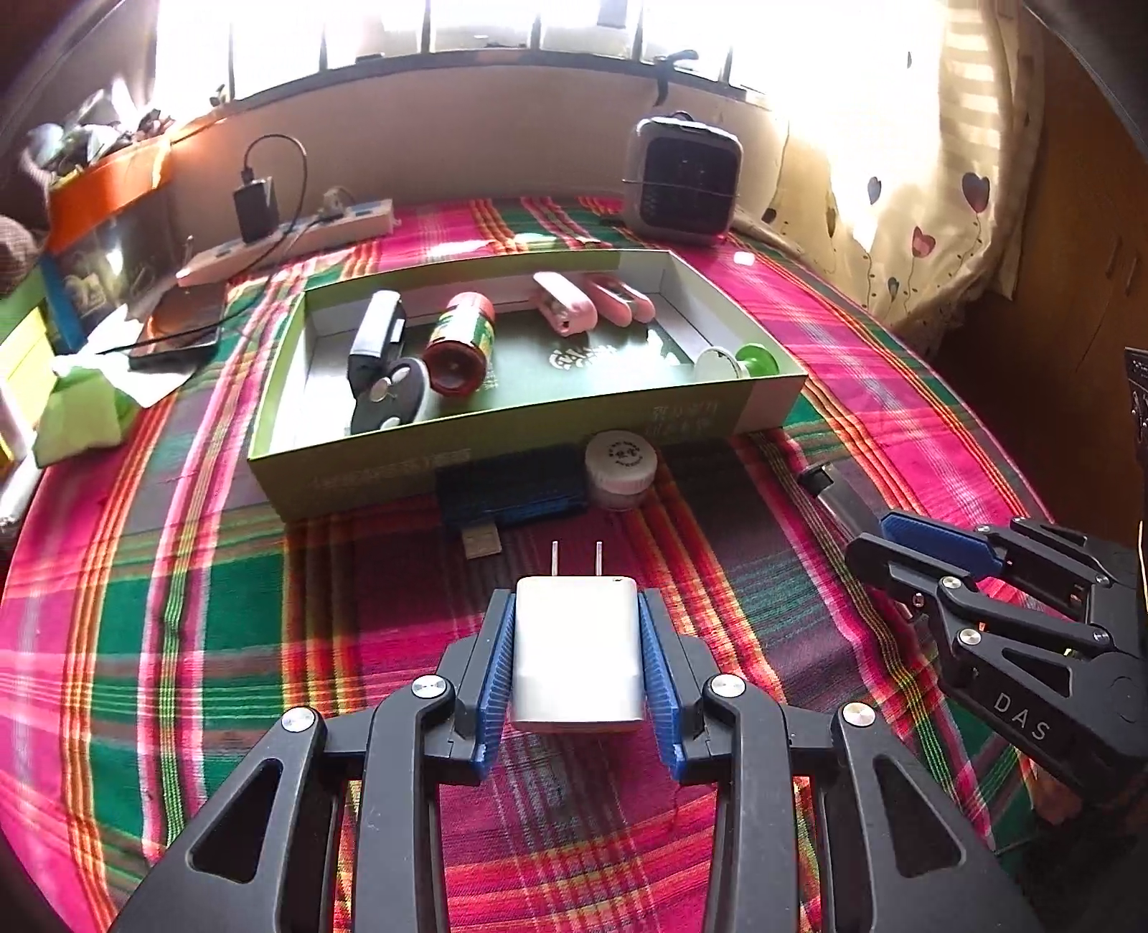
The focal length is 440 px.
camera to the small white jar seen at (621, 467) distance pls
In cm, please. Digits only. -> 15.8
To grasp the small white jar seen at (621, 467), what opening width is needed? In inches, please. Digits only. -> 1.0
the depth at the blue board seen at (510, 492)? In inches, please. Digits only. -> 6.0
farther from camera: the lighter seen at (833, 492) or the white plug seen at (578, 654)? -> lighter
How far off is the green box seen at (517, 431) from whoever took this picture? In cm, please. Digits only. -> 15.5
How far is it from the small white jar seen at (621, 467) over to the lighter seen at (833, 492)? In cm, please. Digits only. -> 9.1
